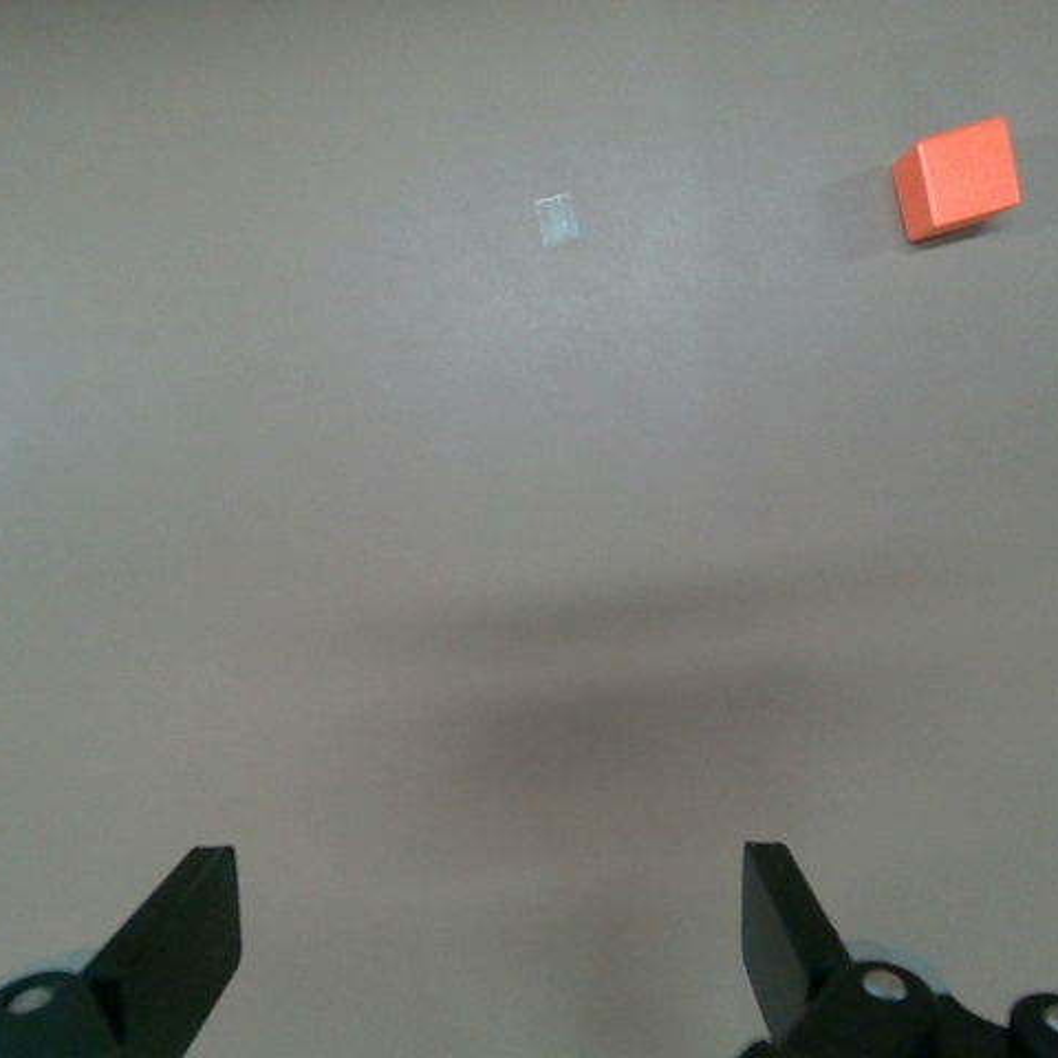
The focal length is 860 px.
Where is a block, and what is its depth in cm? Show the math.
Pixel: (959, 177)
Edges: (943, 134), (971, 225)
Size in the image = √((971 - 943)² + (225 - 134)²) = 95 px
True size ≈ 5.3 cm
Distance from the camera = focal length · true size / size in the image = 860 · 5.3 / 95 = 48.0 cm
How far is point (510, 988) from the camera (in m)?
0.635
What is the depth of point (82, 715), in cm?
63.3
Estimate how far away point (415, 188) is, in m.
0.551
